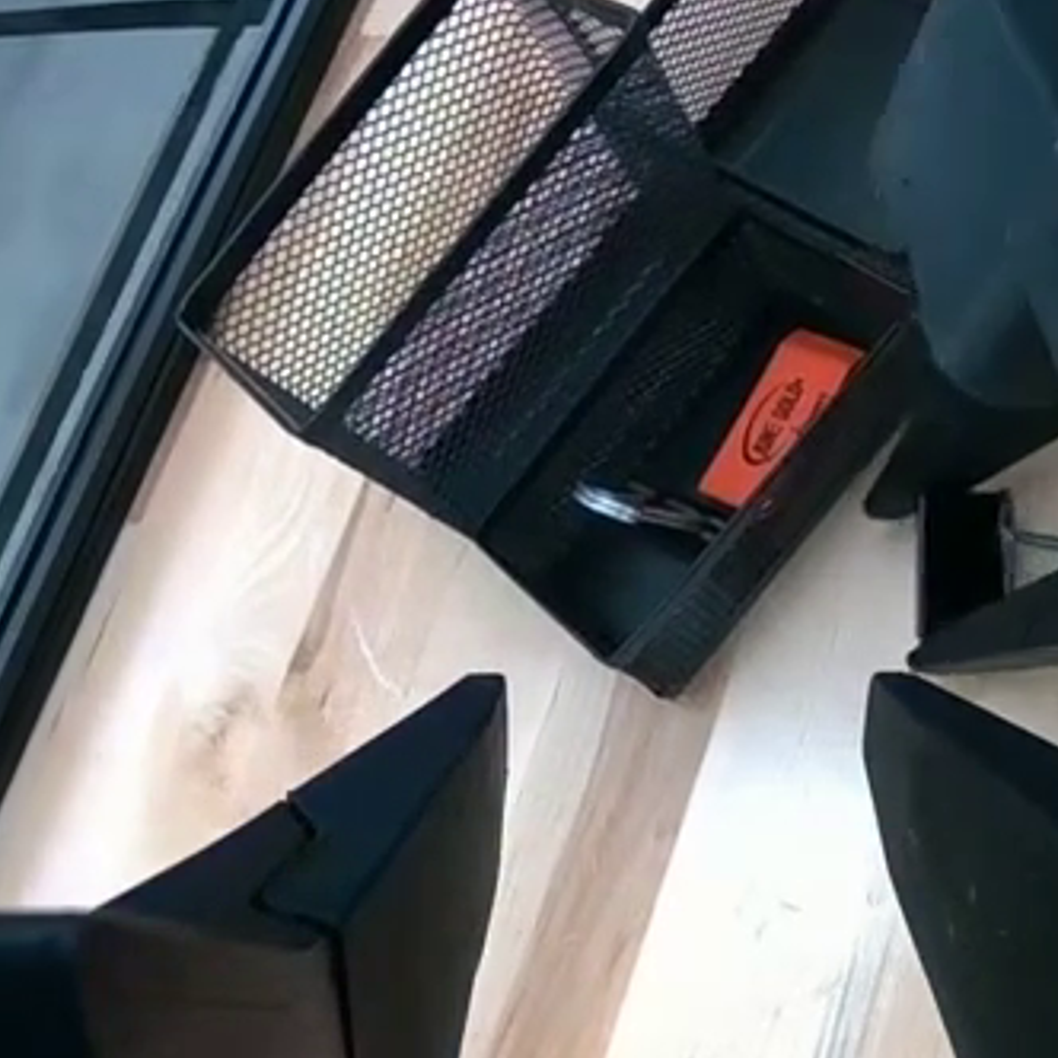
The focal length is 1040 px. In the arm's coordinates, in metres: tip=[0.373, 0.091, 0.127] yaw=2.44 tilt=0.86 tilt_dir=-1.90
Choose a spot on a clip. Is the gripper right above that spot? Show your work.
Clip: at (642, 511)
Where the gripper would land: (892, 872)
Gap right in the picture ≈ -0.046 m
Gap up in the picture ≈ 0.085 m
Picture right, in the arm's axes = (cos(yaw), sin(yaw)) = (cos(2.44), sin(2.44)) = (-0.764, 0.645)
Picture up, in the arm's axes = (-sin(yaw), cos(yaw)) = (-0.645, -0.764)
Move = gap right × picture right + gap up × picture up = -0.046 × (-0.764, 0.645) + 0.085 × (-0.645, -0.764) = (-0.020, -0.095) m
Target = tip + move = (0.373, 0.091) + (-0.020, -0.095) = (0.353, -0.004) m
Length of the move = √((-0.020)² + (-0.095)²) = 0.097 m
Lined up (within 0.02 m)? 0.097 ≥ 0.02, so no
